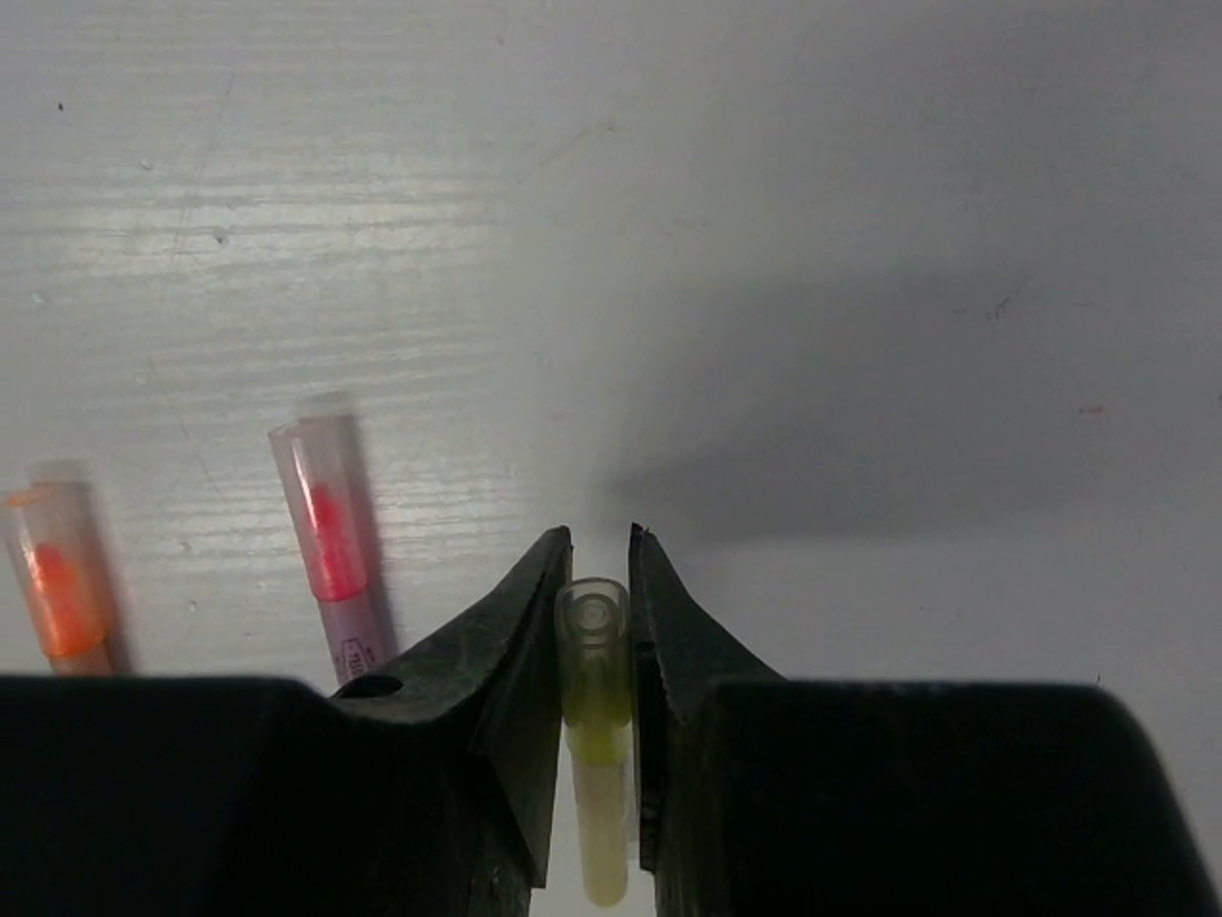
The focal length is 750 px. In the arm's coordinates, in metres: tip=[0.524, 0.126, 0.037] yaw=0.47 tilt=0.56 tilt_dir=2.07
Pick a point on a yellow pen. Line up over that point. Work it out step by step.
Yellow pen: at (600, 763)
Going straight down, the gripper lands at: (599, 547)
Gap right in the picture ≈ 0.001 m
Gap up in the picture ≈ -0.031 m
Picture right, in the arm's axes = (cos(yaw), sin(yaw)) = (cos(0.47), sin(0.47)) = (0.892, 0.453)
Picture up, in the arm's axes = (-sin(yaw), cos(yaw)) = (-0.453, 0.892)
Move = gap right · picture right + gap up · picture up = 0.001 · (0.892, 0.453) + (-0.031) · (-0.453, 0.892) = (0.015, -0.027) m
Goal = tip + move = (0.524, 0.126) + (0.015, -0.027) = (0.539, 0.099) m
Distance to move = √(0.015² + (-0.027)²) = 0.031 m
Lined up to begin with (within 0.02 m)? 0.031 ≥ 0.02, so no
